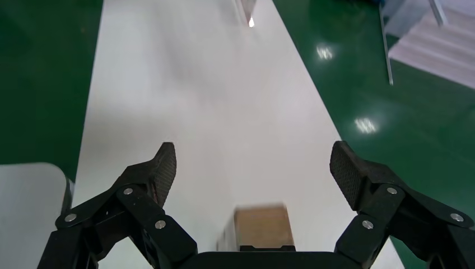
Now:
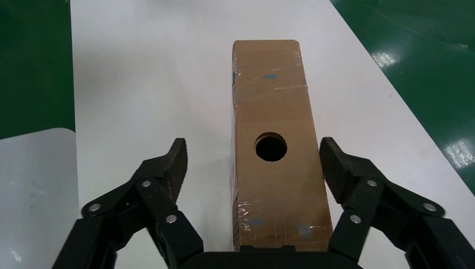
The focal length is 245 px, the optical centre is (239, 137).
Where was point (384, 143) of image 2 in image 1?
hidden
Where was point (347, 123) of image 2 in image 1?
[320, 234]
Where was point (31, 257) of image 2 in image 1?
out of view
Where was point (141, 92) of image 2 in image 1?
hidden
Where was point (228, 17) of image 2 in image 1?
[229, 113]
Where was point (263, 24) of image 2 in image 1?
[259, 126]
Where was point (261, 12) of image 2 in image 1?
[259, 113]
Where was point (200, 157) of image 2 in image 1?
hidden
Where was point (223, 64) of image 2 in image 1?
[219, 159]
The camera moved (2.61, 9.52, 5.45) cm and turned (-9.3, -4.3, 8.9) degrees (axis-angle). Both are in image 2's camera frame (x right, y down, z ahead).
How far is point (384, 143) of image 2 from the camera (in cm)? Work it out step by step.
In image 1: hidden, so can't triangulate
Depth by eye ≈ 36.4 cm
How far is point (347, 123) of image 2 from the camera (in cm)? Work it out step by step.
In image 1: (320, 234)
Lens distortion: small
Without the rotation = (320, 234) rotated by (9.3, 4.3, -8.9) degrees = (348, 178)
Disparity in y = 178 − 123 = 55 px
Pixels from centre = 178 − 137 = 41 px
Depth = (focal length × move down − pixels from centre × move ahead) ÷ disparity = (245 × 9.52 − 41 × 5.45) ÷ 55 = (2332.4 − 223.45) ÷ 55 = 2108.95 ÷ 55 = 38.3 cm
